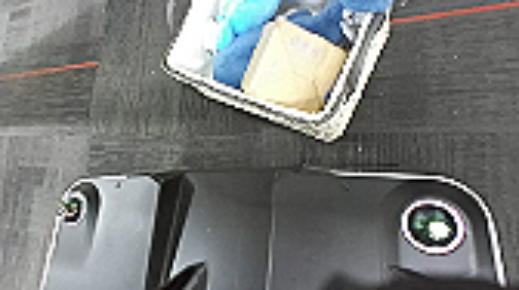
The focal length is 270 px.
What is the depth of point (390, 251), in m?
0.290
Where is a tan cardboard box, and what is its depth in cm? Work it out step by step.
Location: (295, 63)
Edges: (278, 103), (308, 35)
Apparent span = sqrt((308 - 278)^2 + (103 - 35)^2) = 74 px
True span: about 12.5 cm
Depth = focal length * true span / apparent span = 270 * 12.5 / 74 = 45.6 cm
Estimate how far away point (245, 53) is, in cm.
53.7
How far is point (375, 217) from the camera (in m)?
0.303
